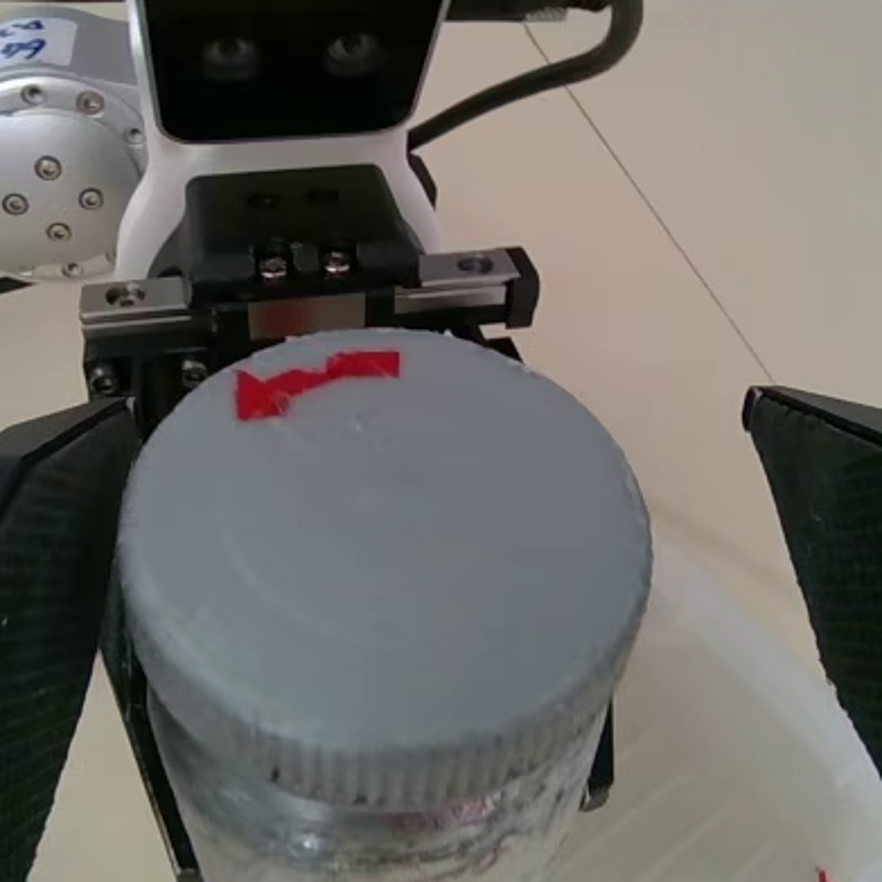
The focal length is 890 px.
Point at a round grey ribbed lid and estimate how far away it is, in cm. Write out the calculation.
Pixel: (384, 578)
Edges: (120, 569), (650, 569)
Apparent size = 650 - 120 = 530 px
Real size ≈ 4.5 cm
Distance = focal length * real size / apparent size = 890 * 4.5 / 530 = 7.6 cm
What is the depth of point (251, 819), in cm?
7.3
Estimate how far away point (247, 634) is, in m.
0.068
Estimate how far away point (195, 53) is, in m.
0.118
